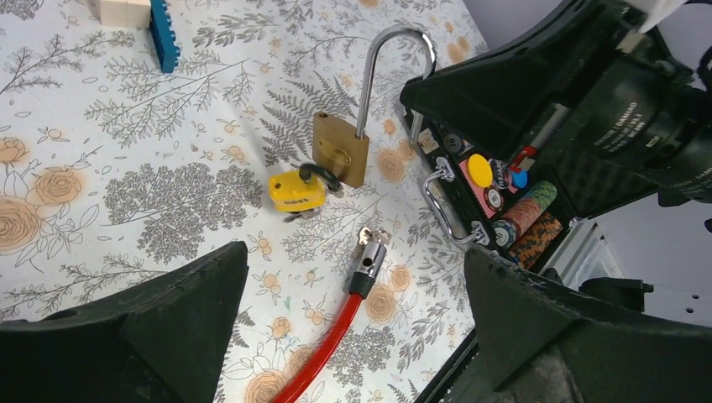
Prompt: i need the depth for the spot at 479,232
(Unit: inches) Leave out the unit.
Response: 18.5

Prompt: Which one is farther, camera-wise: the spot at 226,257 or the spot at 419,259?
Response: spot at 419,259

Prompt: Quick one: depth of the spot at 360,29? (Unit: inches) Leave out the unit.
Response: 19.8

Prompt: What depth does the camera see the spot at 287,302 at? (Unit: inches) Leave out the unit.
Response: 13.6

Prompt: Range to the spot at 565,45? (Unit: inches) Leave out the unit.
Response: 7.6

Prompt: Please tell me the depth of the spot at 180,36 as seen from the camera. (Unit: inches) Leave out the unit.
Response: 14.1

